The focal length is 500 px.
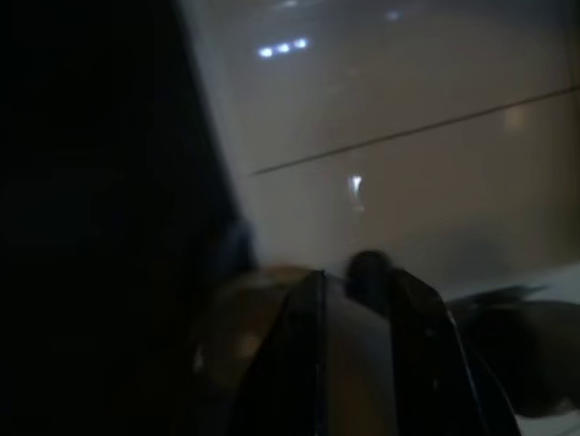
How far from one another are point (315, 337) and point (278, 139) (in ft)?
2.071

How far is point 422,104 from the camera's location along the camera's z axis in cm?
73.7

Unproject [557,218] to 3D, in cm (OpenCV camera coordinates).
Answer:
(44.2, 0.0, 79.2)

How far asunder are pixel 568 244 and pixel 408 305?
83.3 centimetres

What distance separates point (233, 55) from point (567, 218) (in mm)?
589

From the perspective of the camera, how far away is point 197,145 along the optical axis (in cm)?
68.6

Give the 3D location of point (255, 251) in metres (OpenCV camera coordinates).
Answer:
(-0.048, 0.048, 0.708)

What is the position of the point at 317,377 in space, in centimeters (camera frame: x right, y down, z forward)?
(0.4, 2.6, 7.9)

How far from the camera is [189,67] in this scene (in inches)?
26.71

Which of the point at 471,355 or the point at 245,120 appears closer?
the point at 471,355

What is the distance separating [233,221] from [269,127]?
138 millimetres

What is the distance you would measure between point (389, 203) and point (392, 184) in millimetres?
29

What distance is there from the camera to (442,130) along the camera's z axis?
2.444 feet

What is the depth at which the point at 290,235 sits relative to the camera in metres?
0.716

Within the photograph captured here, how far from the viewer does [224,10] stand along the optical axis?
682 millimetres

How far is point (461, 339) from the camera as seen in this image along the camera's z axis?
3.33 inches

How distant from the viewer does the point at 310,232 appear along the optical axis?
2.362 feet

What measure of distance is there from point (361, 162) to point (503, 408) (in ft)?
2.185

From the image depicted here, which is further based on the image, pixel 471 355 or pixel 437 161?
pixel 437 161

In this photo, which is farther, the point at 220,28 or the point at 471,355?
the point at 220,28

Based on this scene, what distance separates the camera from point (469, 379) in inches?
3.03
